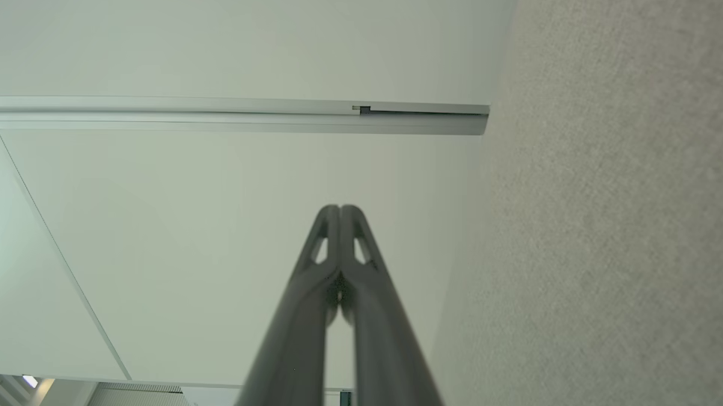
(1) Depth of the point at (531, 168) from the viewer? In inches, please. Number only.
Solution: 11.2
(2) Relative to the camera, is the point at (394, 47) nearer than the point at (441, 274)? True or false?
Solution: True.
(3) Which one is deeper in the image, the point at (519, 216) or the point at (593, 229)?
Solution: point at (519, 216)
